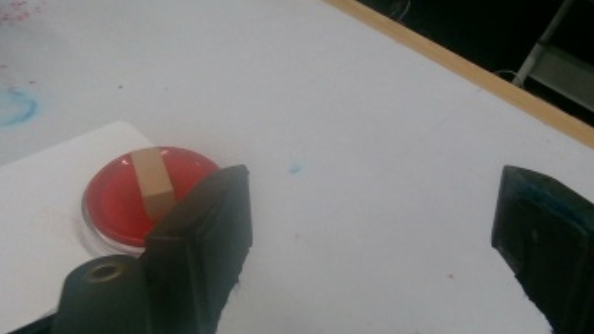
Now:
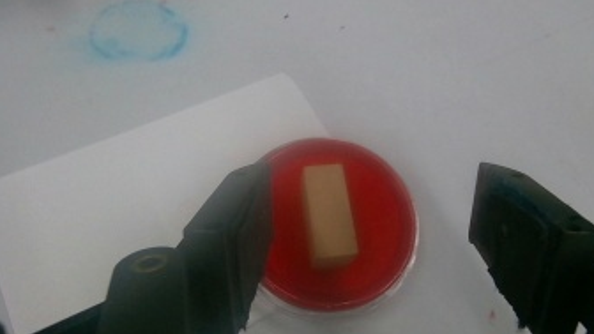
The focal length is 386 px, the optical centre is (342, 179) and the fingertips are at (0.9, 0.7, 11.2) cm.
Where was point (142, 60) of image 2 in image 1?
out of view
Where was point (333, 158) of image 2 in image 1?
[155, 155]
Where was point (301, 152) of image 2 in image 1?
[132, 157]
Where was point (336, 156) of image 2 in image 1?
[157, 153]
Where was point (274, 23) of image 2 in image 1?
[111, 92]
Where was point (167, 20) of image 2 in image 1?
[16, 99]
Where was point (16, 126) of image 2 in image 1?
out of view
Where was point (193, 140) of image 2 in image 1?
[47, 170]
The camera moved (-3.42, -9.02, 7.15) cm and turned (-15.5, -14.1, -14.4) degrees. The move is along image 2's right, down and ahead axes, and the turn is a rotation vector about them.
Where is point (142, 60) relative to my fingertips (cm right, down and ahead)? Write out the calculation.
Match in image 1: out of view, so can't triangulate
Depth by eye ≈ 19.5 cm
Right of the camera = (x − centre x) × depth / focal length = (142 − 342) × 19.5 / 386 = -10.1 cm
Down from the camera = (y − centre y) × depth / focal length = (60 − 179) × 19.5 / 386 = -6.0 cm
Offset = (right, down, depth) − fingertips = (-10.1, -6.0, 19.5) − (0.9, 0.7, 11.2) = (-11.0, -6.7, 8.3) cm
Would the fingertips close on that exact spot? no
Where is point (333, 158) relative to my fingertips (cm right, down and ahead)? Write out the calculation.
Match in image 1: (155, 155)
Lens distortion: small
With the camera's turn undone = (155, 155) rotated by (15.5, 14.1, 14.4) degrees = (277, 18)
Disparity in y = 18 − 158 = -140 px
Pixels from centre = 18 − 179 = -161 px
Depth = (focal length × move down − pixels from centre × move ahead) / disparity = (386 × (-9.02) − (-161) × 7.15) / (-140) = (-3481.72 − (-1151.15)) / (-140) = -2330.57 / (-140) = 16.6 cm
Right of the camera = (x − centre x) × depth / focal length = (333 − 342) × 16.6 / 386 = -0.4 cm
Down from the camera = (y − centre y) × depth / focal length = (158 − 179) × 16.6 / 386 = -0.9 cm
Offset = (right, down, depth) − fingertips = (-0.4, -0.9, 16.6) − (0.9, 0.7, 11.2) = (-1.3, -1.6, 5.4) cm
Would the fingertips close on that exact spot? no
